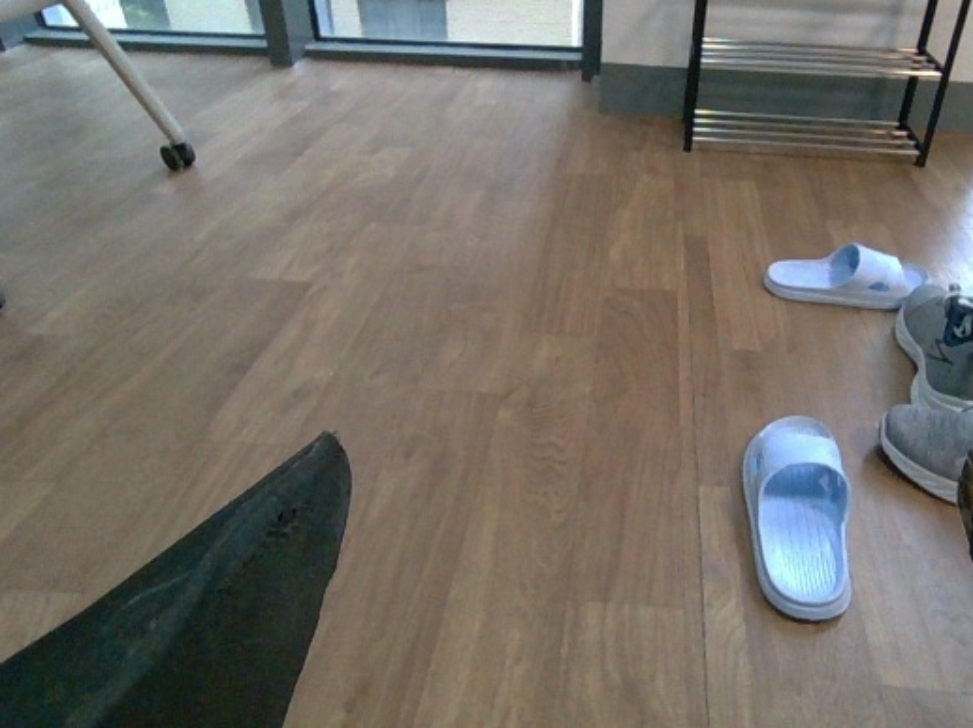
| farther from lens, the castor or the slipper | The castor |
| the slipper est. width | 3.8 in |
| line length the castor seen at (175,155) to the slipper seen at (797,512) | 53.7 in |
